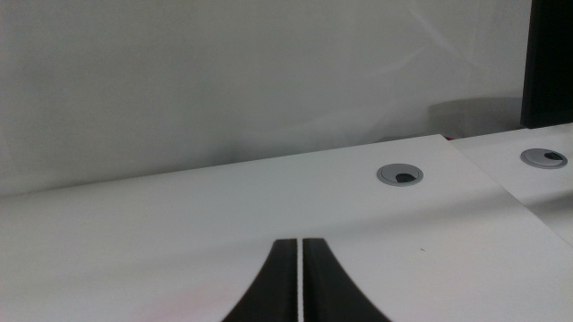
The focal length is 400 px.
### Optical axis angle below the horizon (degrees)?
Around 27 deg.

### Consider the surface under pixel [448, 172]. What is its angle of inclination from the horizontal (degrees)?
Around 0 deg.

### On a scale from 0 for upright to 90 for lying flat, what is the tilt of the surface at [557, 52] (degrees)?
Around 1 deg.

